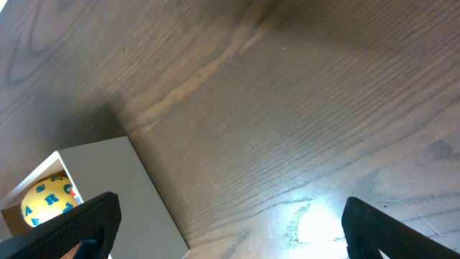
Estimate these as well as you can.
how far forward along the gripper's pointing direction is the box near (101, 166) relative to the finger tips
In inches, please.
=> 6.4 in
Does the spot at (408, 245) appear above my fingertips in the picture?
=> No
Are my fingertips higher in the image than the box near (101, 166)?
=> No
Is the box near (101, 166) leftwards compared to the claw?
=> Yes
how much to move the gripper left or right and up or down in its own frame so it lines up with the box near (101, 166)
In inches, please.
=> Left 6.0 in, then down 3.4 in
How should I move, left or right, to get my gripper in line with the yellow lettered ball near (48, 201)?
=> Left
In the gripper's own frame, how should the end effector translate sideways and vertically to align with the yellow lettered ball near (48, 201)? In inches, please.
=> Left 8.8 in, then down 5.1 in
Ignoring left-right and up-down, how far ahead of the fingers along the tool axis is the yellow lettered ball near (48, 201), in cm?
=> 14.9 cm
